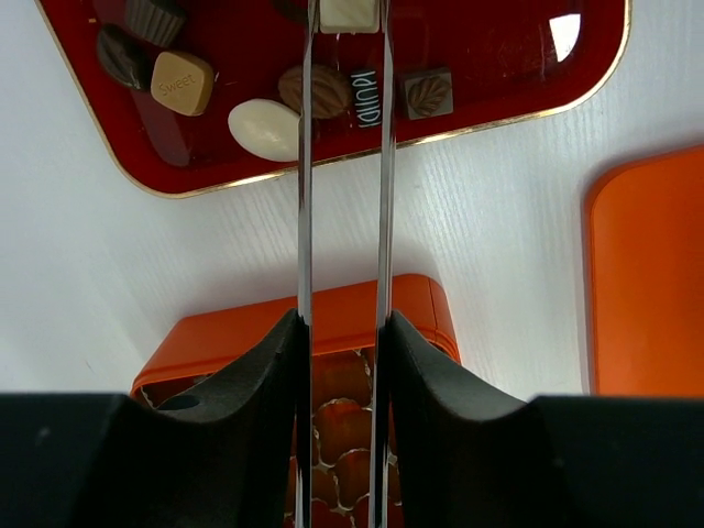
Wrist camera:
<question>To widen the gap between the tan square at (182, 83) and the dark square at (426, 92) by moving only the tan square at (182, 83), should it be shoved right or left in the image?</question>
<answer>left</answer>
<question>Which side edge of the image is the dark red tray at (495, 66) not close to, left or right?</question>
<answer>left</answer>
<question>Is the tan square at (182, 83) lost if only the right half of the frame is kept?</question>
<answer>yes</answer>
